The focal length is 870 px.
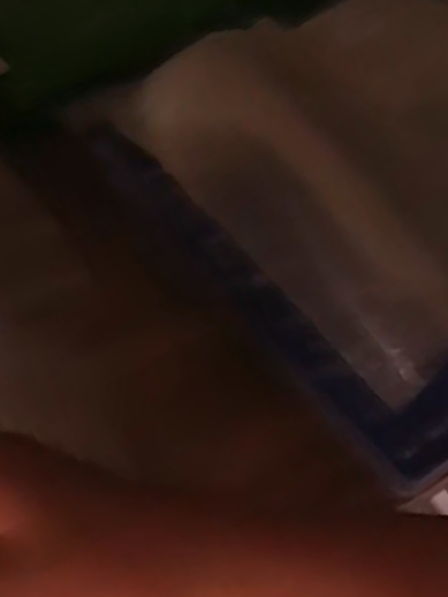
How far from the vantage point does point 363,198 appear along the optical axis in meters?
0.450

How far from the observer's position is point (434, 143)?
482mm

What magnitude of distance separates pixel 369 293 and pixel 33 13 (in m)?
0.367

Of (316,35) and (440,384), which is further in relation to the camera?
(316,35)

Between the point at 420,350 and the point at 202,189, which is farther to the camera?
the point at 202,189

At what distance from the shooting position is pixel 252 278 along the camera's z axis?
18.16 inches

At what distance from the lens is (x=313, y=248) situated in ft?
1.420

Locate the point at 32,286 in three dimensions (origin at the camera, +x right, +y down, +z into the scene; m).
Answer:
(-0.073, -0.005, 0.342)

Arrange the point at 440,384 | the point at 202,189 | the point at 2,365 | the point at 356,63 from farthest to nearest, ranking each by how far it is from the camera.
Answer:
1. the point at 356,63
2. the point at 202,189
3. the point at 440,384
4. the point at 2,365

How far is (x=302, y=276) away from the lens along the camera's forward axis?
1.430 feet

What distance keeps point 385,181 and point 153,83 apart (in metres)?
0.149

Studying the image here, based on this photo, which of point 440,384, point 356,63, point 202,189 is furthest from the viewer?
point 356,63

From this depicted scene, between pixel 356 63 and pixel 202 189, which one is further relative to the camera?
pixel 356 63

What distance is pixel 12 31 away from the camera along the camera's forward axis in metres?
0.651

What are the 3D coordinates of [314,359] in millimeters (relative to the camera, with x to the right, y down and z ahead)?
(45, 30, 427)

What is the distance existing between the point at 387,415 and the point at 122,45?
0.380 metres

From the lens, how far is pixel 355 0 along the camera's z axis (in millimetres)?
583

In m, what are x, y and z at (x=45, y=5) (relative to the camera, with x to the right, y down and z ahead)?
(-0.128, -0.212, 0.642)

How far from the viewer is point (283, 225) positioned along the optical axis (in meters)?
0.441

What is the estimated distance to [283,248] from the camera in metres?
0.440

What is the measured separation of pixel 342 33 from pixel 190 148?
0.460 ft

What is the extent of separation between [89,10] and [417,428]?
16.09 inches

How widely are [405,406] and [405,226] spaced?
0.096m
